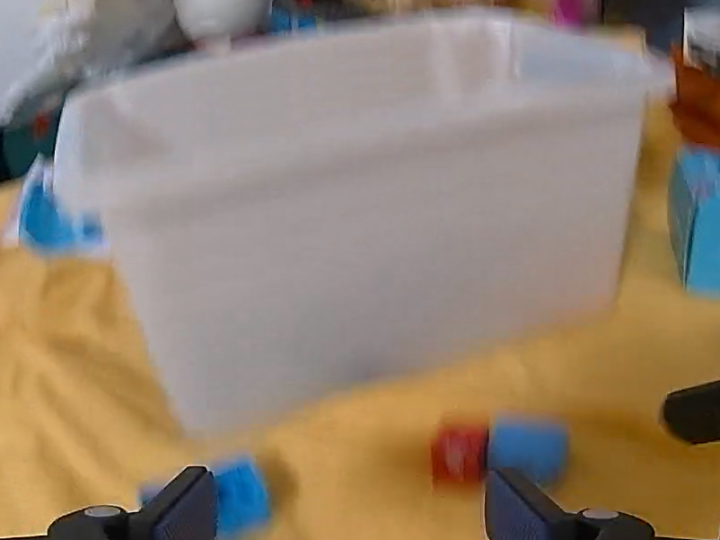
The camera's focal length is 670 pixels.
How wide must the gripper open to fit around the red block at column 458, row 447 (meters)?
Approximately 0.022 meters
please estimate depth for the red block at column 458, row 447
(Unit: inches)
Approximately 10.0 inches
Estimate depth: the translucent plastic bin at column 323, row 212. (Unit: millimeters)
Approximately 240 millimeters
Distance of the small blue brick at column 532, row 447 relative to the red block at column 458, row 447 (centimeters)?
Approximately 3.0 centimeters
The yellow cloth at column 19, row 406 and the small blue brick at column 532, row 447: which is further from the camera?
The yellow cloth
